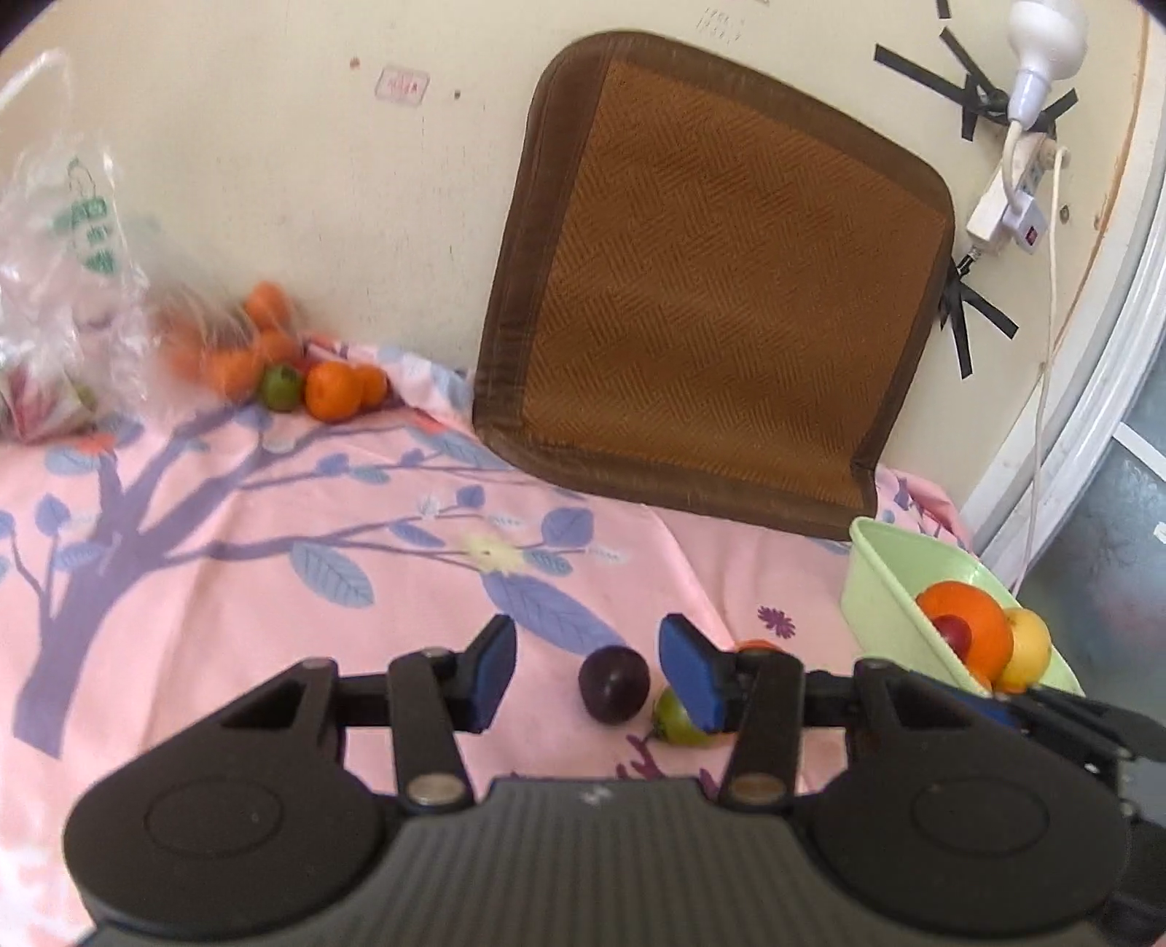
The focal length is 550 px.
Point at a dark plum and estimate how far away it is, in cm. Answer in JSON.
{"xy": [614, 683], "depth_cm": 18.8}
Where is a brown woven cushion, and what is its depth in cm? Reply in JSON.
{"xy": [722, 292], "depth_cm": 38.0}
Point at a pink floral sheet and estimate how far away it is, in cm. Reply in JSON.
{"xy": [219, 525], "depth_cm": 19.4}
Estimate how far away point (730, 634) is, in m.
0.255
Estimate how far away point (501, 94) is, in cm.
28.2
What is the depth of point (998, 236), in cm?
35.7
